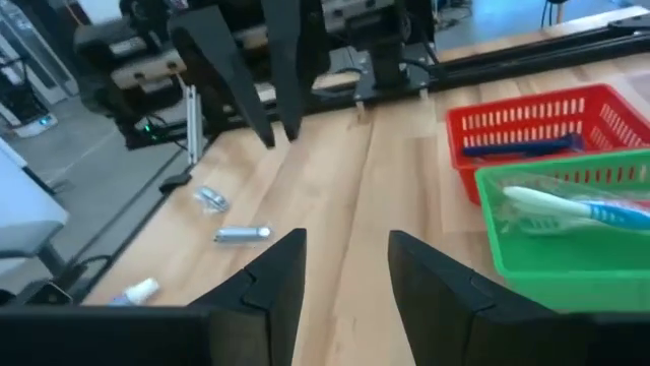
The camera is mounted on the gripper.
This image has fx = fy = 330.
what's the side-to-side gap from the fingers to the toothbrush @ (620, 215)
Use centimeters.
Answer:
right: 18.1
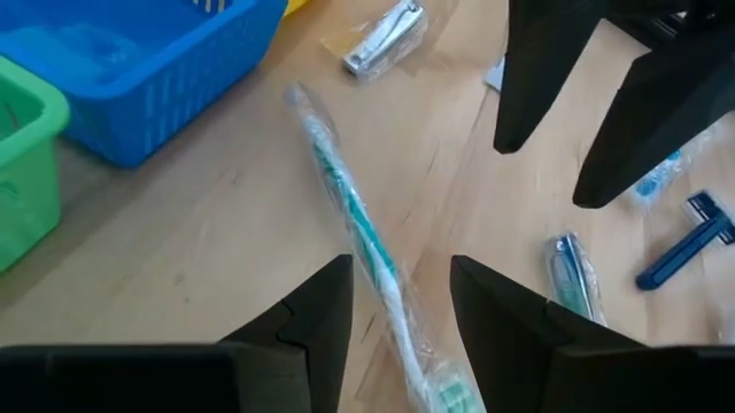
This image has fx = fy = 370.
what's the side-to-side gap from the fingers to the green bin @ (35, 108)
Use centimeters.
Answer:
left: 9.0
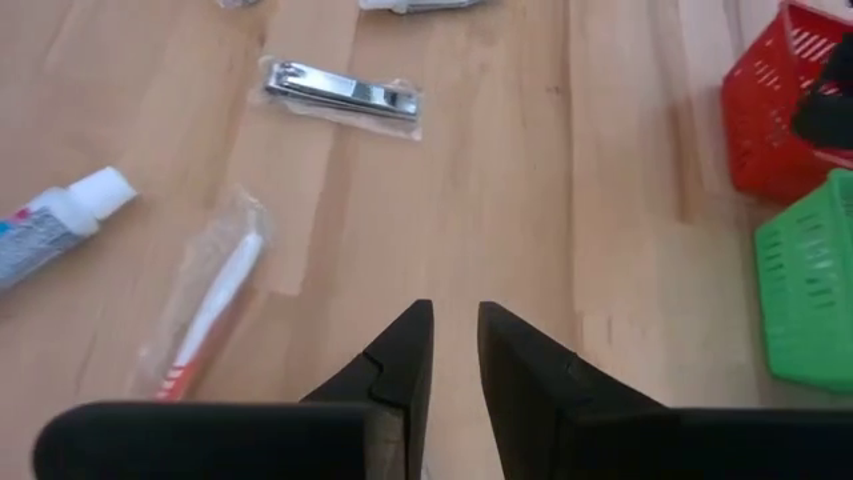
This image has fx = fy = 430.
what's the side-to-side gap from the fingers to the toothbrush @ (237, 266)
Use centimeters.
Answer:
left: 9.0
